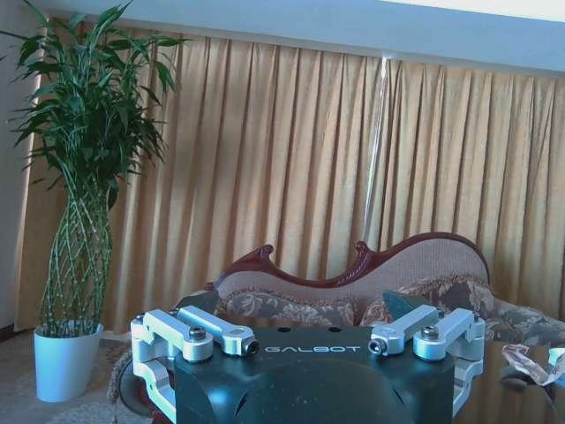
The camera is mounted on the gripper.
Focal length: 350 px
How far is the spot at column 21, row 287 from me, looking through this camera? 2.52 m
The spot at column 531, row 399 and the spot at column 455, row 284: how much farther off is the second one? 1.23 m
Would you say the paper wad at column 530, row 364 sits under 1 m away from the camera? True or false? true
